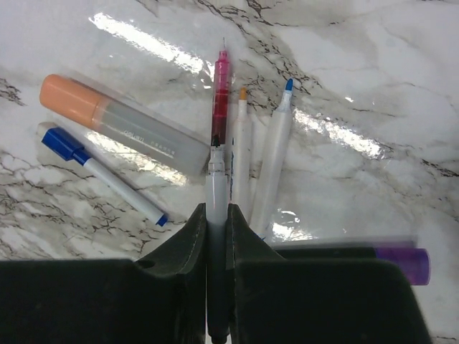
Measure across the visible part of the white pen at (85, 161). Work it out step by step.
True size ≈ 12.0 cm
Endpoints: (38, 125), (165, 222)
Apparent size = sqrt((165 - 38)^2 + (222 - 125)^2) = 160 px
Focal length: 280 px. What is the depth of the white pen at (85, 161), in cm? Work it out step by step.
Depth = focal length * true size / apparent size = 280 * 12.0 / 160 = 21.0 cm
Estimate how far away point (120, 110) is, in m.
0.183
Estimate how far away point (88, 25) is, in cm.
18.5
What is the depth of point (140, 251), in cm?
22.3
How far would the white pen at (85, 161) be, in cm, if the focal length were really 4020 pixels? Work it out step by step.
Depth = focal length * true size / apparent size = 4020 * 12.0 / 160 = 301.5 cm
